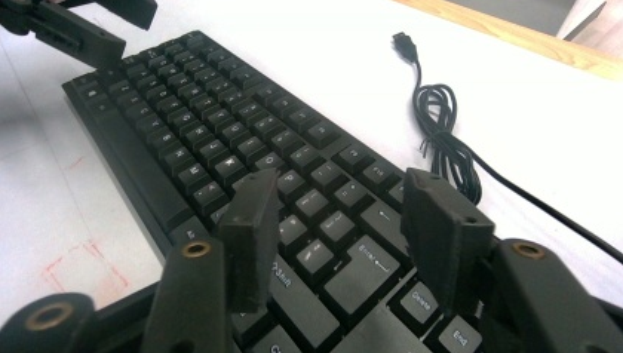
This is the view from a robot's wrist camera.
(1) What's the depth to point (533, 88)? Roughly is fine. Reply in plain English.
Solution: In this image, the depth of point (533, 88) is roughly 0.27 m.
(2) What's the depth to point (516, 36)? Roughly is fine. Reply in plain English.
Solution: In this image, the depth of point (516, 36) is roughly 0.36 m.
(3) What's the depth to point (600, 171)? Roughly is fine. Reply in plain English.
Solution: In this image, the depth of point (600, 171) is roughly 0.21 m.
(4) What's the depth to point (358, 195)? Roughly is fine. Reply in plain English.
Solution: In this image, the depth of point (358, 195) is roughly 0.17 m.
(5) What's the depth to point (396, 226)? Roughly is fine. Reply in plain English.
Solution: In this image, the depth of point (396, 226) is roughly 0.16 m.
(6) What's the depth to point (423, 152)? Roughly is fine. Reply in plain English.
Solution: In this image, the depth of point (423, 152) is roughly 0.22 m.
